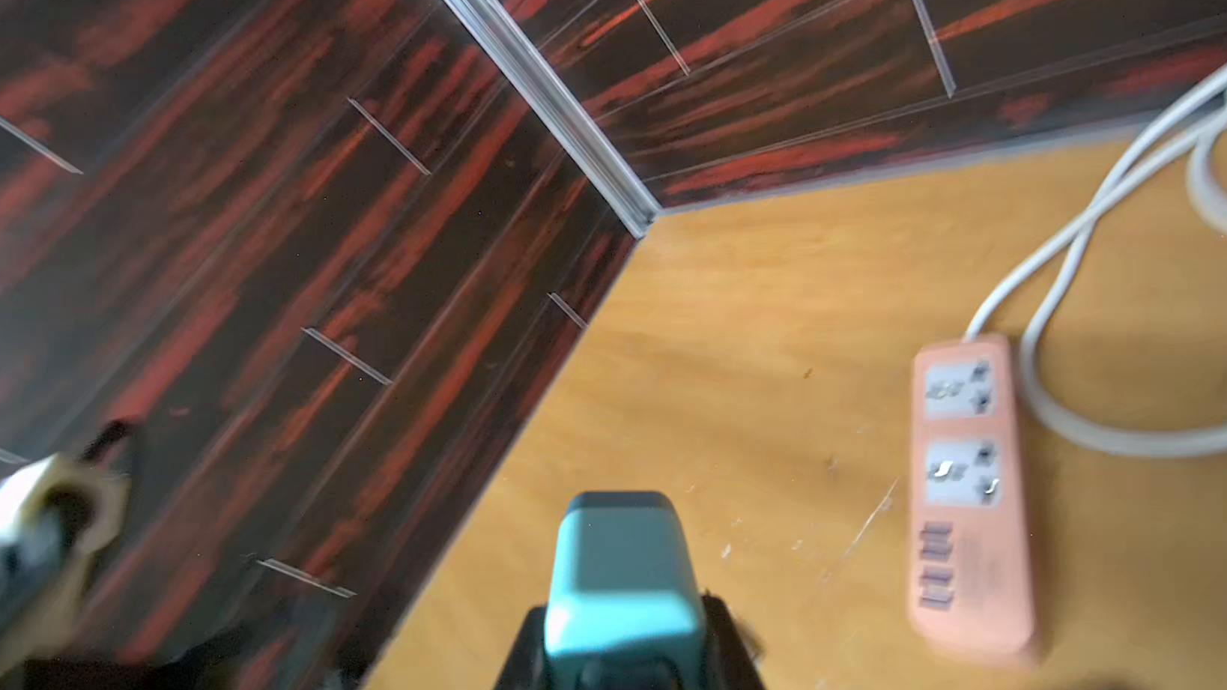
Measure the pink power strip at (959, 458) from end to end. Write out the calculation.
Actual size ≈ 16.1 cm
Edge pixels: (951, 343), (975, 659)
Size in pixels = √((975 − 951)² + (659 − 343)²) = 317 px
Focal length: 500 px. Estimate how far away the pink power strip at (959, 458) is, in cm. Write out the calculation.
Depth = focal length × actual size / size in pixels = 500 × 16.1 / 317 = 25.4 cm
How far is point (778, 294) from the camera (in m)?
0.480
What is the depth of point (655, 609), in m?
0.072
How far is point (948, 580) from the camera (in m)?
0.244
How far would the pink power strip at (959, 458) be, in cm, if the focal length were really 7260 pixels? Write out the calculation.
Depth = focal length × actual size / size in pixels = 7260 × 16.1 / 317 = 368.7 cm
